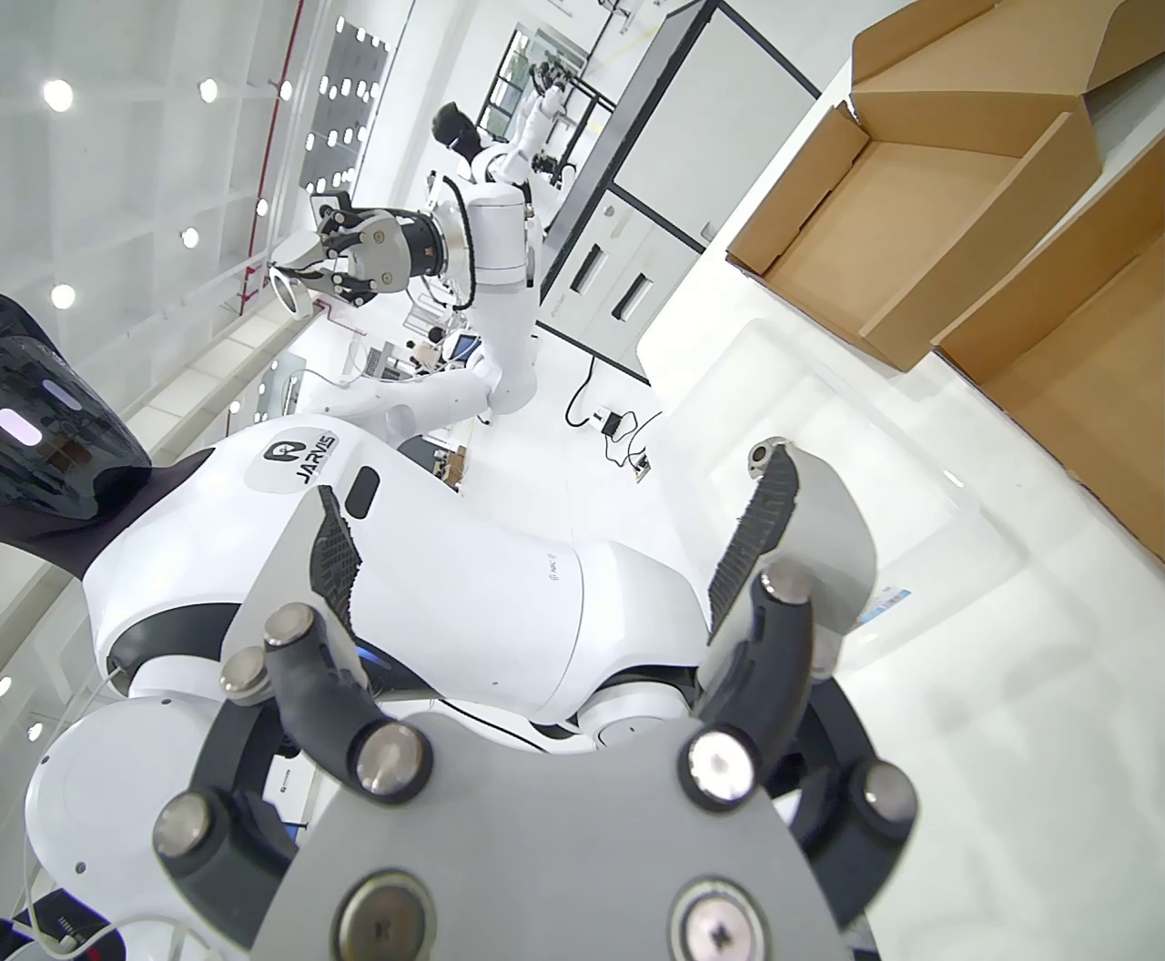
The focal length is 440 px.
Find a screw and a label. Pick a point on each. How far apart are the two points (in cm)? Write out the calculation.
Screw: pixel (288, 622), depth ~ 8.0 cm
Label: pixel (297, 455), depth ~ 40.2 cm
Gap in the image plane ~ 19.3 cm
Depth gap = 40.2 - 8.0 = 32.2 cm
Straight-line distance = sqrt(gap in the image plane**2 + depth gap**2) = sqrt(19.3**2 + 32.2**2) = 37.5 cm
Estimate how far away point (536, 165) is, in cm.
195.6
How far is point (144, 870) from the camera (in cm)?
22.0
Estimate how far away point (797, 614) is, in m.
0.070
